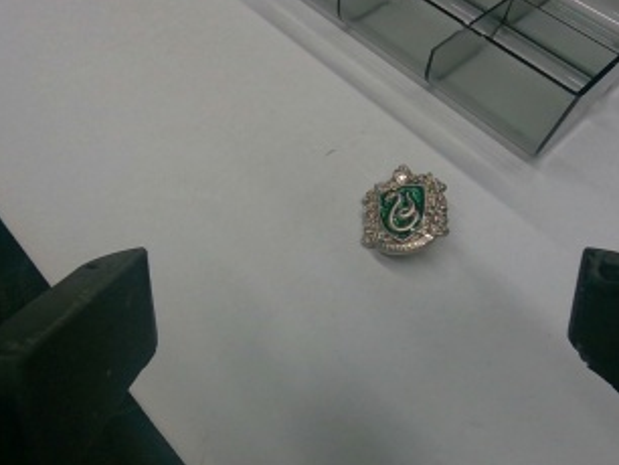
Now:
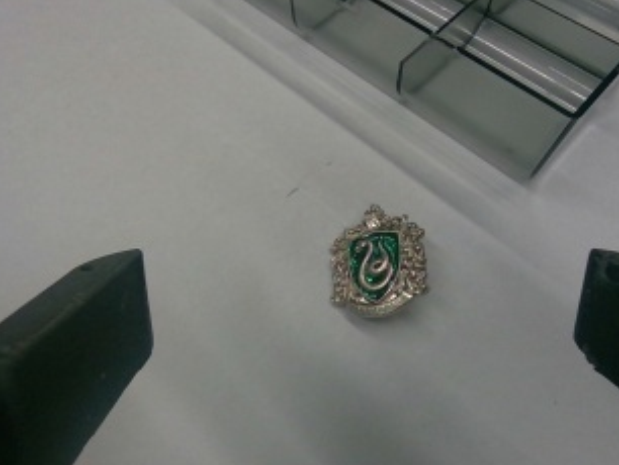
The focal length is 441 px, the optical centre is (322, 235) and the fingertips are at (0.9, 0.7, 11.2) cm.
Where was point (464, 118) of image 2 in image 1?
[482, 101]
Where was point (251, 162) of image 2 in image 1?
[295, 126]
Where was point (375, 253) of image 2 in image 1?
[403, 201]
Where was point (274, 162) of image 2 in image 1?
[314, 127]
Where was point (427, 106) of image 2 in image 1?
[450, 91]
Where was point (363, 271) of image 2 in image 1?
[392, 216]
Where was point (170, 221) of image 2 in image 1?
[221, 168]
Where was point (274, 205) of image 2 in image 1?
[313, 161]
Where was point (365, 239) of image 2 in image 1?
[394, 191]
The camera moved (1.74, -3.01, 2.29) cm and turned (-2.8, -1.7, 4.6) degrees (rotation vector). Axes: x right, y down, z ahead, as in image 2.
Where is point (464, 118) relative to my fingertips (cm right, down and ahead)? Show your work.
Same point in image 1: (482, 101)
Lens distortion: small
Corrected for the turn = (482, 101) rotated by (2.8, 1.7, -4.6) degrees = (487, 62)
Shift in y = 62 - 118 = -56 px
Pixels from centre = 62 - 235 = -173 px
Depth = (focal length * move down - pixels from centre * move ahead) / shift = (441 * (-3.01) - (-173) * 2.29) / (-56) = (-1327.41 - (-396.17)) / (-56) = -931.24 / (-56) = 16.6 cm
Right of the camera = (x - centre x) * depth / focal length = (464 - 322) * 16.6 / 441 = 5.3 cm
Down from the camera = (y - centre y) * depth / focal length = (118 - 235) * 16.6 / 441 = -4.4 cm
Offset = (right, down, depth) - fingertips = (5.3, -4.4, 16.6) - (0.9, 0.7, 11.2) = (4.4, -5.1, 5.4) cm
Between the fingers? no
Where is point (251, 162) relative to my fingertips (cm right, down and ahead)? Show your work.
Same point in image 1: (295, 126)
Lens distortion: small
Corrected for the turn = (295, 126) rotated by (2.8, 1.7, -4.6) degrees = (298, 105)
Shift in y = 105 - 162 = -57 px
Pixels from centre = 105 - 235 = -130 px
Depth = (focal length * move down - pixels from centre * move ahead) / shift = (441 * (-3.01) - (-130) * 2.29) / (-57) = (-1327.41 - (-297.7)) / (-57) = -1029.71 / (-57) = 18.1 cm
Right of the camera = (x - centre x) * depth / focal length = (251 - 322) * 18.1 / 441 = -2.9 cm
Down from the camera = (y - centre y) * depth / focal length = (162 - 235) * 18.1 / 441 = -3.0 cm
Offset = (right, down, depth) - fingertips = (-2.9, -3.0, 18.1) - (0.9, 0.7, 11.2) = (-3.8, -3.7, 6.9) cm
Between the fingers? no
